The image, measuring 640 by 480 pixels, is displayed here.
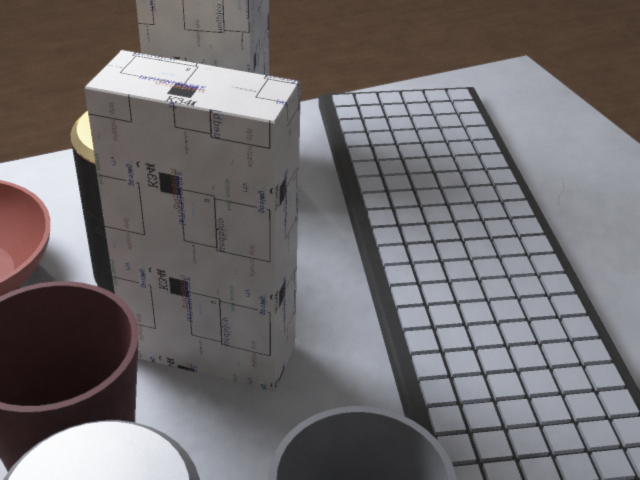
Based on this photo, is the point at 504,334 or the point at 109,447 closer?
the point at 109,447

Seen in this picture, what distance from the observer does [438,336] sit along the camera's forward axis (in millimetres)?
522

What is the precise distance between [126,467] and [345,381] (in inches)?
7.90

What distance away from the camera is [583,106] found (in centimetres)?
75.6

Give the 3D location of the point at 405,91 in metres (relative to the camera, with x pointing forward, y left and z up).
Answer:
(0.738, -0.070, 0.121)

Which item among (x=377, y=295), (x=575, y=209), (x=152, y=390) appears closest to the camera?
(x=152, y=390)

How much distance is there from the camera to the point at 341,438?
0.373 m

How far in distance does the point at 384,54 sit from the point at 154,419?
1843 millimetres

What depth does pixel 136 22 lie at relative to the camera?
231.7cm

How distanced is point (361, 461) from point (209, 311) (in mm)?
135

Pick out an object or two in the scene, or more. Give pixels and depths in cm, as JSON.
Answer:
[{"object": "keyboard", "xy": [478, 293], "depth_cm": 54.9}]

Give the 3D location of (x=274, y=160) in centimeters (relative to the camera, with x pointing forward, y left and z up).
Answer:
(40.6, 2.0, 3.6)

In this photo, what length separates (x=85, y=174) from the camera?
0.499 metres

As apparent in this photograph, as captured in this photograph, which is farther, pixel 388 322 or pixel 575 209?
pixel 575 209

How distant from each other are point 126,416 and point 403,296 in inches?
7.81

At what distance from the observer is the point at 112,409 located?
0.391m

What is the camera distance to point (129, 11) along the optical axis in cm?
236.5

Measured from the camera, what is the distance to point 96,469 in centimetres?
33.0
